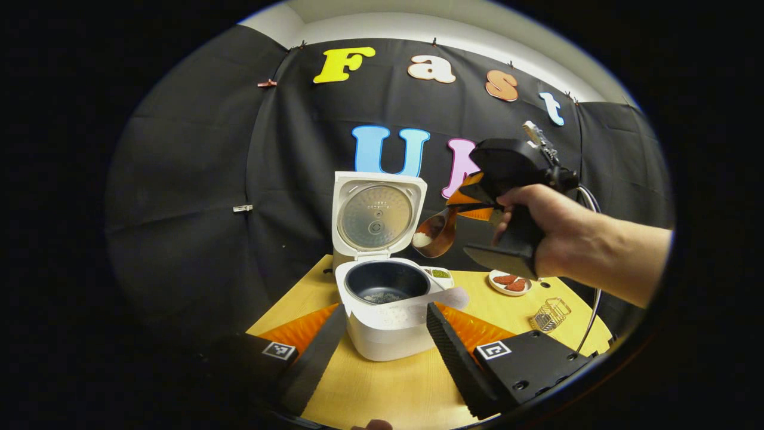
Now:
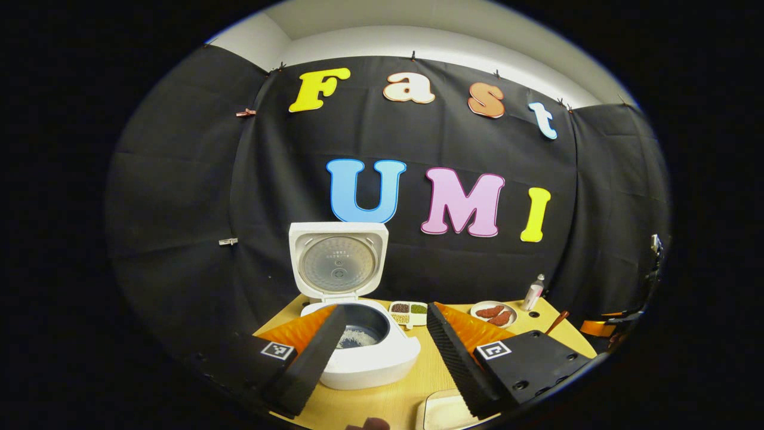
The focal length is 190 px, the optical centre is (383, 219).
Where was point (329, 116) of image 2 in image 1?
[355, 88]
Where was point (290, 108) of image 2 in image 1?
[315, 80]
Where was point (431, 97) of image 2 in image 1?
[452, 78]
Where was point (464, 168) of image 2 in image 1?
[482, 141]
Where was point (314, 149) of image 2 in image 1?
[339, 116]
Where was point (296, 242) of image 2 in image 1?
[341, 190]
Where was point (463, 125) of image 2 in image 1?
[481, 105]
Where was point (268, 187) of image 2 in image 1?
[289, 153]
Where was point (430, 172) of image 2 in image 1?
[451, 142]
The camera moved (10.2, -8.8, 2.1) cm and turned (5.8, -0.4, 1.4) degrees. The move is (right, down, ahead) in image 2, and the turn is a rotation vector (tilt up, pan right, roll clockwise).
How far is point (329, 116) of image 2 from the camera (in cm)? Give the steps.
Same point in image 1: (355, 88)
Lens distortion: too large to triangulate
Depth ≈ 71.2 cm
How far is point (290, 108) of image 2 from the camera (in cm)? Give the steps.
Same point in image 1: (315, 80)
Lens distortion: too large to triangulate
Depth ≈ 70.6 cm
